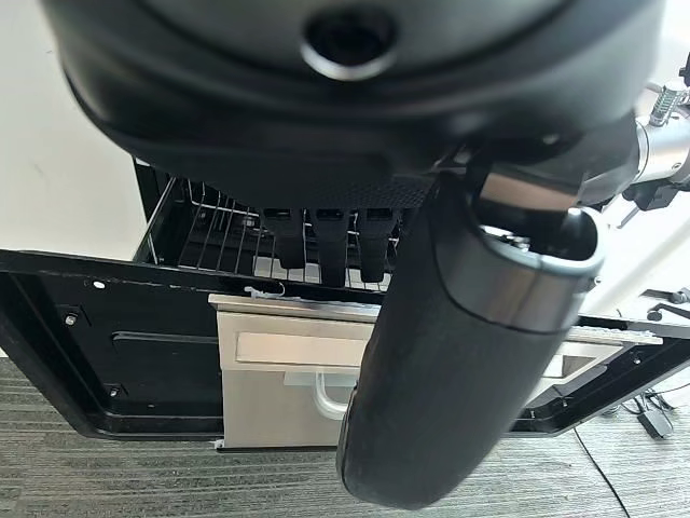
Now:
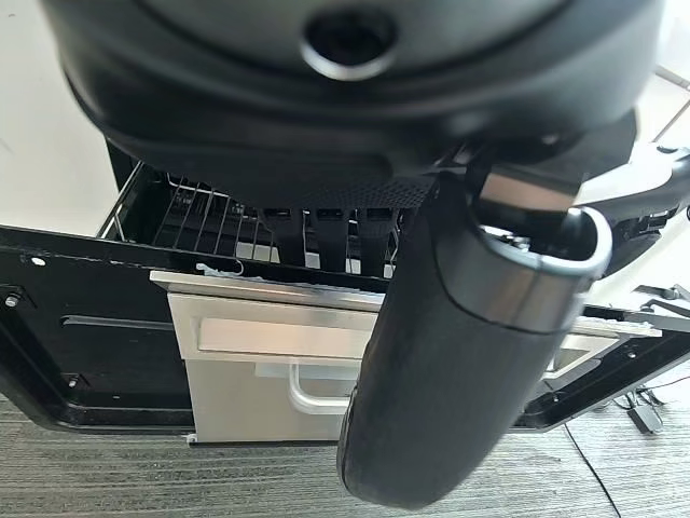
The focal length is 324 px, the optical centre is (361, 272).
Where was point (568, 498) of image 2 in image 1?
[580, 503]
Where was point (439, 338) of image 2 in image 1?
on the gripper
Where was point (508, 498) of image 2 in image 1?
[519, 503]
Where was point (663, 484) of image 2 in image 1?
[674, 488]
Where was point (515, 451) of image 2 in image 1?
[526, 457]
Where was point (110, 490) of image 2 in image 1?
[131, 497]
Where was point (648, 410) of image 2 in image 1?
[658, 415]
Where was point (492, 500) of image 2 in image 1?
[503, 506]
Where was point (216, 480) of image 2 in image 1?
[232, 487]
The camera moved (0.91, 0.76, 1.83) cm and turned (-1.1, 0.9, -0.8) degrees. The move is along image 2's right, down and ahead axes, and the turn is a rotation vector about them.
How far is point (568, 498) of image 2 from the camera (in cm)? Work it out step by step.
Match in image 1: (580, 503)
Lens distortion: small
Without the rotation = (580, 503) rotated by (1.1, -0.9, 0.8) degrees = (567, 494)
Shift in y = 494 − 498 = -4 px, too small to triangulate
Estimated depth ≈ 74.3 cm
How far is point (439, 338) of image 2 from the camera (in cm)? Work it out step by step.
Match in image 1: it moves with the camera, so can't triangulate
Estimated depth ≈ 6.9 cm
